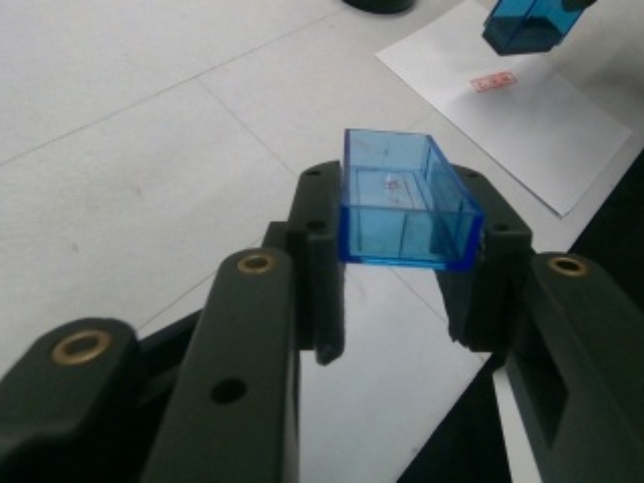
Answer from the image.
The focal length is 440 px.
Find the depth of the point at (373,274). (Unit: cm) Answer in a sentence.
The point at (373,274) has a depth from the camera of 19.8 centimeters.

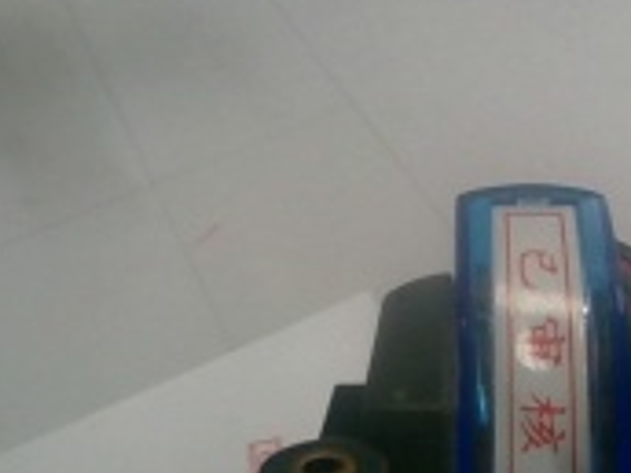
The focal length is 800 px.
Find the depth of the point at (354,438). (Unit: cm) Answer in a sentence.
The point at (354,438) has a depth from the camera of 7.6 centimeters.

